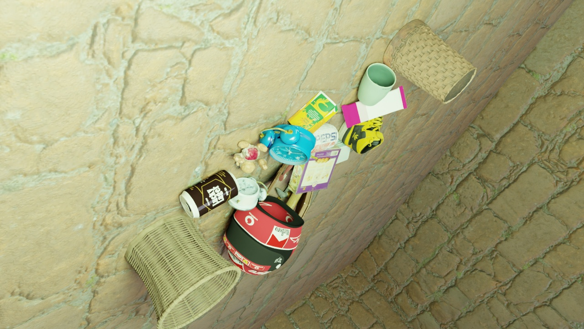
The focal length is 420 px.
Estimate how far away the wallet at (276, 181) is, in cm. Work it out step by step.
Edges: (286, 164), (270, 195)
Actual span: about 9.8 cm
Span in the image = sqrt((286 - 270)^2 + (195 - 164)^2) = 35 px
Depth = focal length * actual span / span in the image = 420 * 9.8 / 35 = 117.6 cm
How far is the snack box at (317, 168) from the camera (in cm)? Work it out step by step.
Edges: (290, 189), (340, 149)
Actual span: about 19.5 cm
Span in the image = sqrt((340 - 290)^2 + (189 - 149)^2) = 64 px
Depth = focal length * actual span / span in the image = 420 * 19.5 / 64 = 128.0 cm
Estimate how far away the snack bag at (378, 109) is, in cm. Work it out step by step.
Edges: (343, 117), (405, 97)
Actual span: about 19.1 cm
Span in the image = sqrt((405 - 343)^2 + (117 - 97)^2) = 65 px
Depth = focal length * actual span / span in the image = 420 * 19.1 / 65 = 123.4 cm
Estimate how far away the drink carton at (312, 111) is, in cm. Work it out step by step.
Edges: (289, 124), (324, 92)
Actual span: about 11.9 cm
Span in the image = sqrt((324 - 289)^2 + (124 - 92)^2) = 47 px
Depth = focal length * actual span / span in the image = 420 * 11.9 / 47 = 106.3 cm
